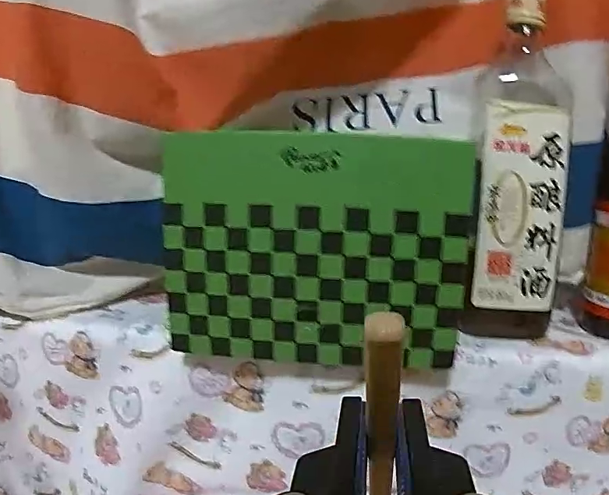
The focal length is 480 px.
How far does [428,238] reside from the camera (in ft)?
0.826

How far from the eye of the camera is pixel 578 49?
291mm

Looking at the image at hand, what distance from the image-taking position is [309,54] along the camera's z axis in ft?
1.101

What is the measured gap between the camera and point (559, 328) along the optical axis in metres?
0.324

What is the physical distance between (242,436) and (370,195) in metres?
0.189

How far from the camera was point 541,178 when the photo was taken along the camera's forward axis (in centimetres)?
28.5

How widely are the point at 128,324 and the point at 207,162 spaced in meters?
0.141

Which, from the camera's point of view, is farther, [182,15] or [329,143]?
[182,15]

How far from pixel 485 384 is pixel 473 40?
27.6cm

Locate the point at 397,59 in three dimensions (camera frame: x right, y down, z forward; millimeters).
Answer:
(72, -157, 370)

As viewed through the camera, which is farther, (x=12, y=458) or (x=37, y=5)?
(x=12, y=458)

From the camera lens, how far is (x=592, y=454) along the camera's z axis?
0.282 meters

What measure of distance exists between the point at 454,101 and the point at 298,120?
13.0cm

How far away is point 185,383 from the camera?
0.311 metres

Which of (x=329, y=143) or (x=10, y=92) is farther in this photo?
(x=10, y=92)

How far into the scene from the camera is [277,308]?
0.893ft

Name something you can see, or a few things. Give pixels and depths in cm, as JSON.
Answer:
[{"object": "wooden chopstick", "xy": [381, 383], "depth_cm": 9.7}, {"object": "green checkered board", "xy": [319, 251], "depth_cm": 26.2}]

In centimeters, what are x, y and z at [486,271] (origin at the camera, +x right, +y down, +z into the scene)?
(12.2, 1.5, 30.4)
